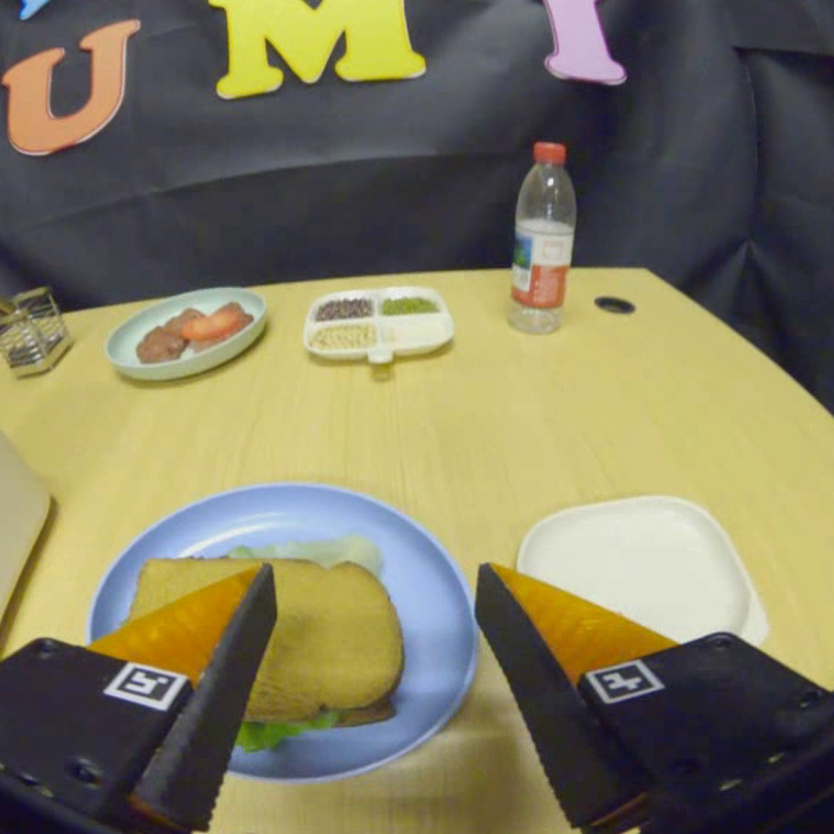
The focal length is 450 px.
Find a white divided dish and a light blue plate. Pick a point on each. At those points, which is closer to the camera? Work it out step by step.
White divided dish: pixel (378, 323), depth: about 48.6 cm
Light blue plate: pixel (431, 594), depth: about 20.3 cm
Comparison: 20.3 < 48.6
Answer: light blue plate
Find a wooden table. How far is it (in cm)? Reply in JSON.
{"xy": [459, 426], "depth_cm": 35.5}
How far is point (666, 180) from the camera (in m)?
0.67
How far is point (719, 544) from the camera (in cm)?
20.3
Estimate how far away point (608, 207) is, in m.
0.73
